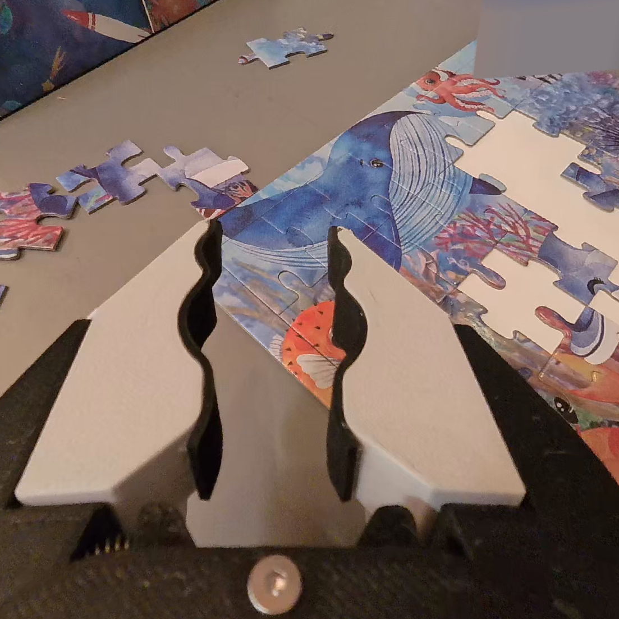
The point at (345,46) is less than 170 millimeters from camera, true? No.
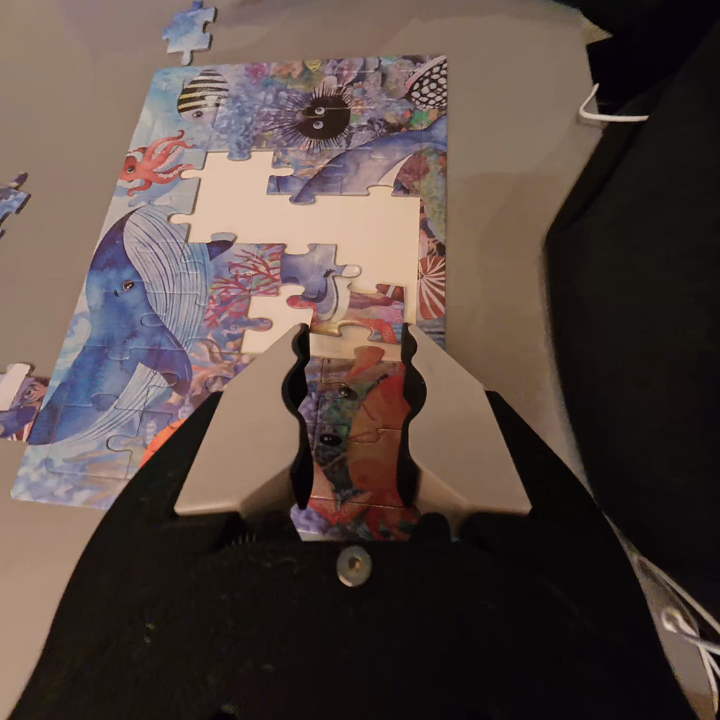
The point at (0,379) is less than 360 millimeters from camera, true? Yes.
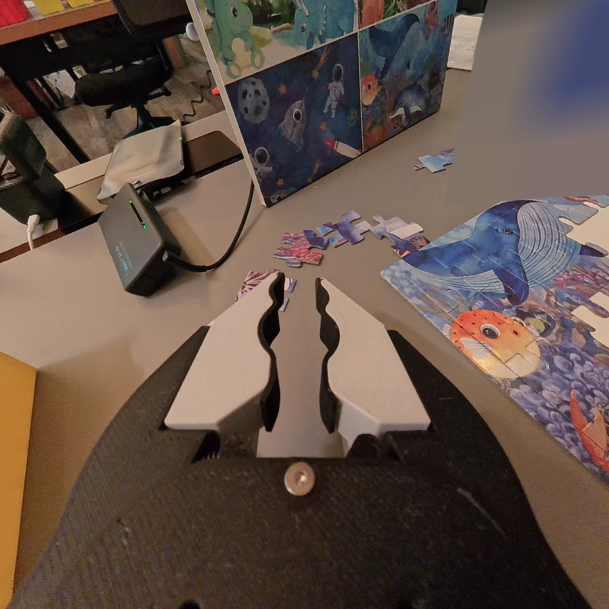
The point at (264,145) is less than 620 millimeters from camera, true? Yes.
